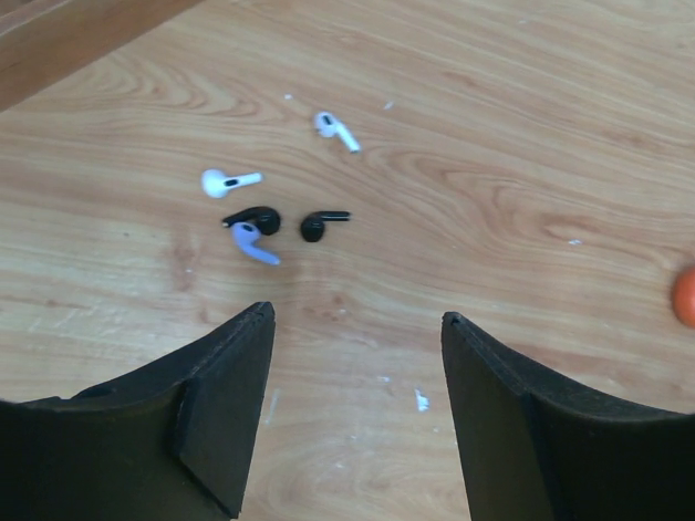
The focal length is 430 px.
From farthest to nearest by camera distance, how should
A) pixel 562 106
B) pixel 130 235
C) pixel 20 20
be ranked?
pixel 562 106, pixel 130 235, pixel 20 20

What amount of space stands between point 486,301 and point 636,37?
24.8 centimetres

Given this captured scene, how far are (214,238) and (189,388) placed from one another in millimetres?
177

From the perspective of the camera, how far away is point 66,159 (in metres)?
0.233

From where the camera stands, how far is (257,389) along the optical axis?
0.133 metres

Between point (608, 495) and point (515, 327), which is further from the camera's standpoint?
point (515, 327)

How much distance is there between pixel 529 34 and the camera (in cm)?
30.9

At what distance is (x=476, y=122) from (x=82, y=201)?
247 mm

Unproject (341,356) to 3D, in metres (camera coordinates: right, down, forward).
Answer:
(-0.004, 0.058, 0.262)

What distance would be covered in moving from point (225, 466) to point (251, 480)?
0.537 ft

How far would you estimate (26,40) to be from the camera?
0.197m

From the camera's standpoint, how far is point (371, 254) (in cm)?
27.1

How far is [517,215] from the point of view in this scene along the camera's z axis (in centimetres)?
29.7

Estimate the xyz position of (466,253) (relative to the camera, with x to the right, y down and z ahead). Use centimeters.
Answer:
(7.9, -0.4, 28.6)

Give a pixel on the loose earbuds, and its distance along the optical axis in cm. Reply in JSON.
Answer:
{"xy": [269, 222], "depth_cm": 25.0}

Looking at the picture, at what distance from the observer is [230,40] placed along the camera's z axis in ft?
0.845

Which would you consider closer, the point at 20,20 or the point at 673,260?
the point at 20,20

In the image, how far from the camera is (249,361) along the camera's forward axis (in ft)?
0.403
